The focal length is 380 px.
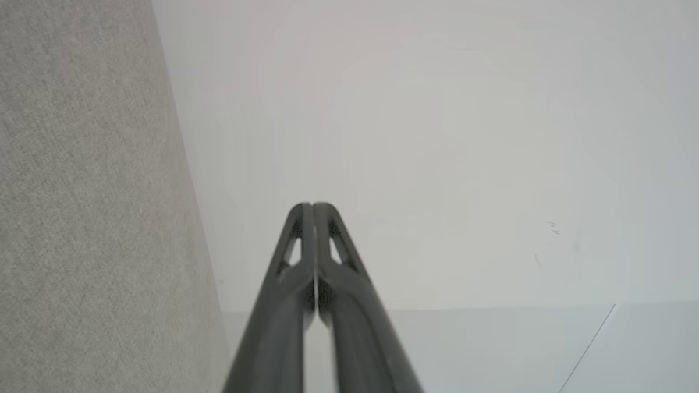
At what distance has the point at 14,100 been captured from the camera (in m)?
0.163

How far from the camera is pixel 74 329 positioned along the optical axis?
8.50 inches

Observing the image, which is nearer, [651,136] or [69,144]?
[69,144]

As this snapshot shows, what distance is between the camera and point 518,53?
1.672 feet

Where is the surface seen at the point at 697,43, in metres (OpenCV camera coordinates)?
(0.456, -0.200, 0.504)

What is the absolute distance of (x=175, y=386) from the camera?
0.378m

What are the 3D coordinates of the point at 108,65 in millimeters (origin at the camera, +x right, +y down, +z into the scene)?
(-165, -89, 240)

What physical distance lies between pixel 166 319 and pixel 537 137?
1.785ft

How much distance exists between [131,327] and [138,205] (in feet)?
0.298

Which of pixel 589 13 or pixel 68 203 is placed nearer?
pixel 68 203

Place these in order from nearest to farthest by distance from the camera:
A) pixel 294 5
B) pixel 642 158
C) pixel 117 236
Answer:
pixel 117 236, pixel 294 5, pixel 642 158

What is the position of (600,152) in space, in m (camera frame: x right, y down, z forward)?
(0.378, -0.068, 0.603)

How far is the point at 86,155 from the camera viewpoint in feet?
0.722

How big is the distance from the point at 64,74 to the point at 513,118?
0.548m

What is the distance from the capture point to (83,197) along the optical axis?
8.61 inches

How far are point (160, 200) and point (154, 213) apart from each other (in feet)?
0.049

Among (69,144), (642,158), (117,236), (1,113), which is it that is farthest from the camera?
(642,158)

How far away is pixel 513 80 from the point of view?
53.4 centimetres

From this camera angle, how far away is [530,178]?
0.634 meters

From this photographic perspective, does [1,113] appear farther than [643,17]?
No

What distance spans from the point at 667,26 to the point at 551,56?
0.144 m

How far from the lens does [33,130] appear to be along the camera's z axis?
176mm

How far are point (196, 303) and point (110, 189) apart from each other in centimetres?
23.8
